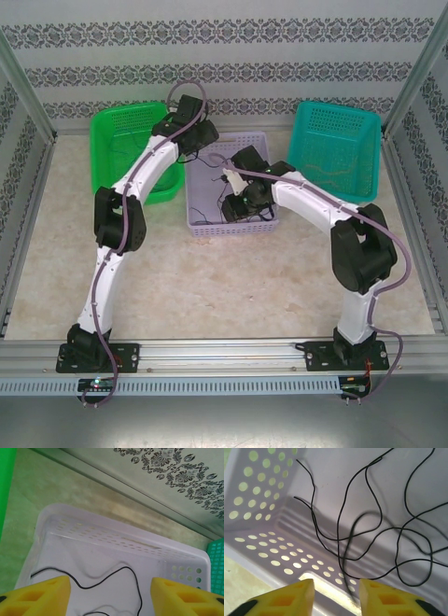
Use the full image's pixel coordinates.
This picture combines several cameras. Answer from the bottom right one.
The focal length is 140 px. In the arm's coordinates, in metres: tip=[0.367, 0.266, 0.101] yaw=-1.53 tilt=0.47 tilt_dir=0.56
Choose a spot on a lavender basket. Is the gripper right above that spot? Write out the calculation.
Lavender basket: pixel (263, 542)
Where the gripper would land: (352, 557)
Error right in the picture ~ -0.090 m
Error up in the picture ~ 0.023 m
Picture right, in the arm's axes = (cos(yaw), sin(yaw)) = (cos(-1.53), sin(-1.53)) = (0.041, -0.999)
Picture up, in the arm's axes = (-sin(yaw), cos(yaw)) = (0.999, 0.041)
Move = error right * picture right + error up * picture up = -0.090 * (0.041, -0.999) + 0.023 * (0.999, 0.041) = (0.019, 0.091) m
Target = tip + move = (0.367, 0.266) + (0.019, 0.091) = (0.386, 0.357) m
Distance to move = sqrt(0.019**2 + 0.091**2) = 0.093 m
Lined up (within 0.02 m)? 0.093 >= 0.02, so no
